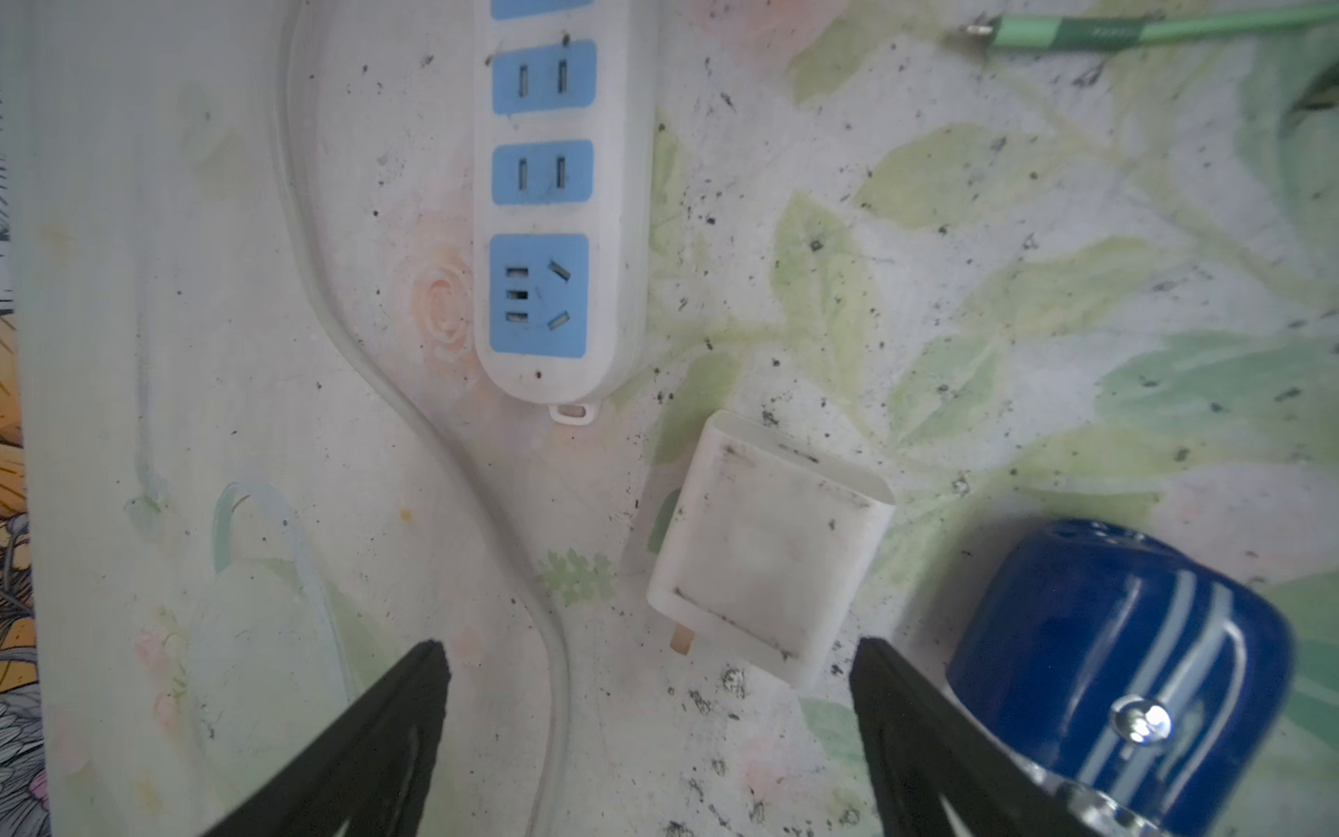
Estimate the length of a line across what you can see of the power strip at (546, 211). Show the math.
Real size ~ 5.7 cm
Opposite edges: (475, 211), (649, 212)
Apparent size = sqrt((649 - 475)**2 + (212 - 211)**2) = 174 px
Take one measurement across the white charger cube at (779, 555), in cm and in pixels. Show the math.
Real size ~ 5.3 cm
Opposite edges: (676, 508), (856, 590)
Apparent size = sqrt((856 - 676)**2 + (590 - 508)**2) = 198 px
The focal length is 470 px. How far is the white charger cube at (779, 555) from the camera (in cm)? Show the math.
Depth = focal length * real size / apparent size = 470 * 5.3 / 198 = 12.6 cm
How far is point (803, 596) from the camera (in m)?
0.132
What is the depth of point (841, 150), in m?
0.144
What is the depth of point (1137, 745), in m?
0.107
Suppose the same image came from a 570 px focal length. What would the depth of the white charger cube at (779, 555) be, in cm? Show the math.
Depth = focal length * real size / apparent size = 570 * 5.3 / 198 = 15.3 cm
